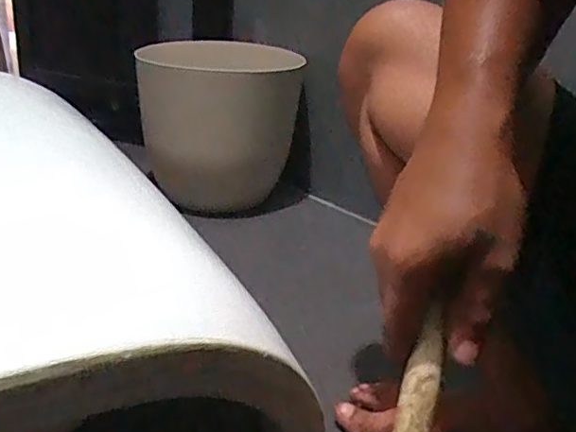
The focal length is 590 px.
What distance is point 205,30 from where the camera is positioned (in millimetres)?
1101

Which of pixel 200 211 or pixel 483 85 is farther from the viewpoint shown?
pixel 200 211

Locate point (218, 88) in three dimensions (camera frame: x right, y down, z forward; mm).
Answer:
(-107, -197, 903)

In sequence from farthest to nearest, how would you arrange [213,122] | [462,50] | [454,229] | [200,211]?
[200,211]
[213,122]
[462,50]
[454,229]

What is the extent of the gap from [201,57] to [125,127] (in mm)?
328

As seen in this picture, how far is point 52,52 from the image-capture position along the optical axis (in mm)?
1004

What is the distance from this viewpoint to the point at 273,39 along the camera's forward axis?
41.13 inches

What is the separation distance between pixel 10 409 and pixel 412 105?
382 millimetres

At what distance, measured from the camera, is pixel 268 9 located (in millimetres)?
1025

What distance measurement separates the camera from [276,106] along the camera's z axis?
97.1cm

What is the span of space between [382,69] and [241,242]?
57.9 centimetres

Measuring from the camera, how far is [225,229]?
3.392 feet

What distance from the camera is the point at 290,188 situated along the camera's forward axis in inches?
42.53

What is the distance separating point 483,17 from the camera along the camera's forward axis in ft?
1.211

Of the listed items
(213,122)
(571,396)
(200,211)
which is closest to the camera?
(571,396)

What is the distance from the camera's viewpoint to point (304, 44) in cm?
106.1

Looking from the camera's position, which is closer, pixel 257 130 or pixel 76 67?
pixel 257 130

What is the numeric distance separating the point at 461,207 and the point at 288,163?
72.8 cm

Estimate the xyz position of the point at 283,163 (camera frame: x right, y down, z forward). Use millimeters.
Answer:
(-9, -93, 1041)

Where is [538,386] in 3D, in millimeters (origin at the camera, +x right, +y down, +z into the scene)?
(238, 162, 599)

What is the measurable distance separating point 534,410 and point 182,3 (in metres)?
0.814

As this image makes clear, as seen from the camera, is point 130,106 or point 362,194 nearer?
point 362,194

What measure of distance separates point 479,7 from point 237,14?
28.30 inches
